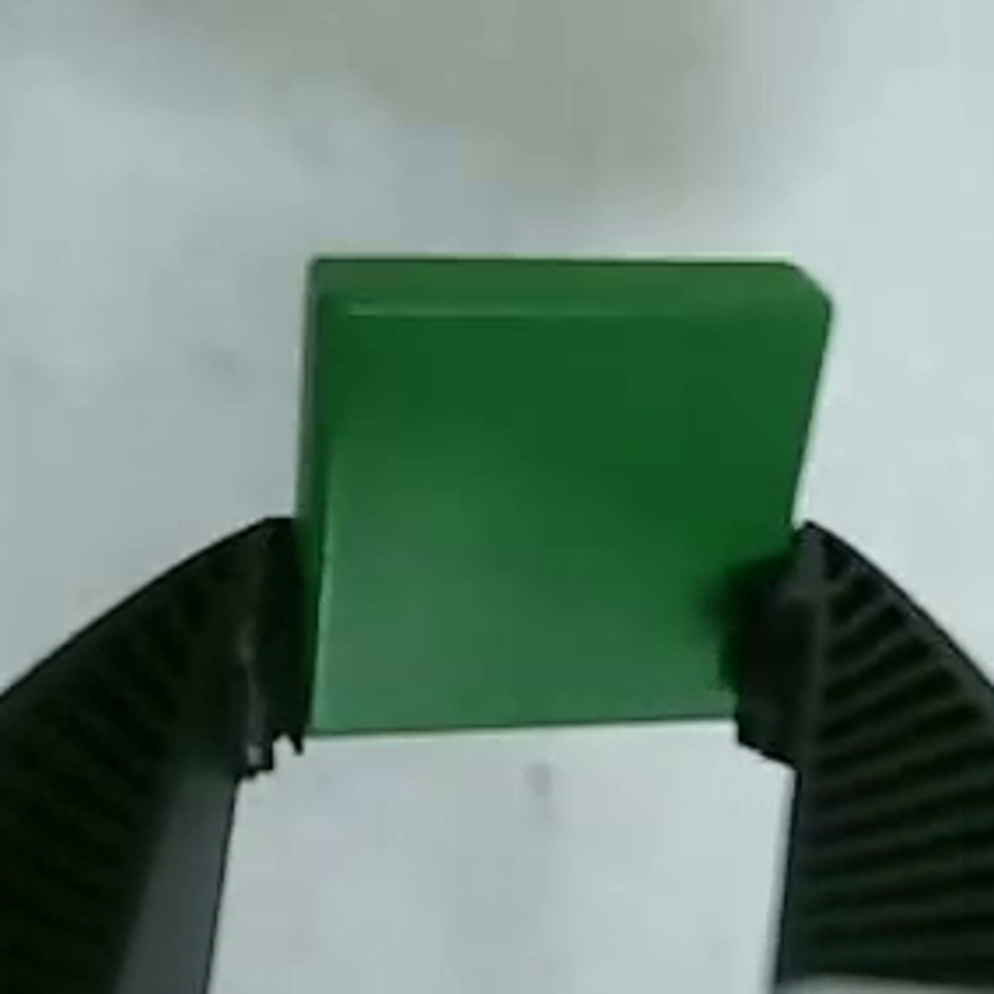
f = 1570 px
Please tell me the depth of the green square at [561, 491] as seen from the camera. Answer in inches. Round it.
5
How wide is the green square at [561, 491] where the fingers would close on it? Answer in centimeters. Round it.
4
